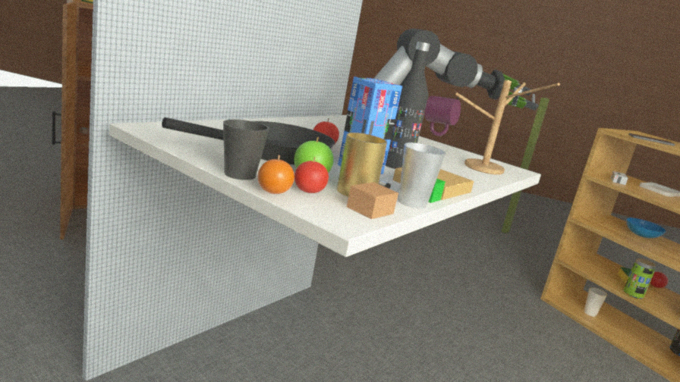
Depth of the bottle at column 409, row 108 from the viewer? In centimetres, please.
121.0 centimetres
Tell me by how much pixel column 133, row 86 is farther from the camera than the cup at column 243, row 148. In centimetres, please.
31.3 centimetres
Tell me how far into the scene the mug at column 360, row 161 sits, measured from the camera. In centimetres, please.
96.4 centimetres
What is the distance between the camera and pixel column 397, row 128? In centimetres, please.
123.1 centimetres
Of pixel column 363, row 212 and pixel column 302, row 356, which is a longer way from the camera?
Pixel column 302, row 356
